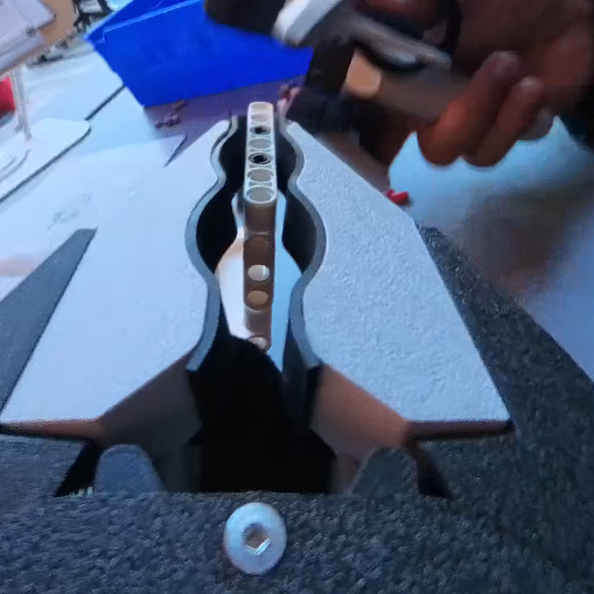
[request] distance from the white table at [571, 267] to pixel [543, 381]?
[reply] 7.4 in
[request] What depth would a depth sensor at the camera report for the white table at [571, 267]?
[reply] 9.4 in
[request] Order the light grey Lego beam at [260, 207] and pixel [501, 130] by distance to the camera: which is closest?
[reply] the light grey Lego beam at [260, 207]
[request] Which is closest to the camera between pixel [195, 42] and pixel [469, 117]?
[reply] pixel [469, 117]
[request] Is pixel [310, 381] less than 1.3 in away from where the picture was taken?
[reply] no
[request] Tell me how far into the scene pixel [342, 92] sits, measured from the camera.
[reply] 9.5 in
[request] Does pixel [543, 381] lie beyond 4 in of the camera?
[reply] no
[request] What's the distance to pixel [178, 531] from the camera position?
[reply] 2.2 in
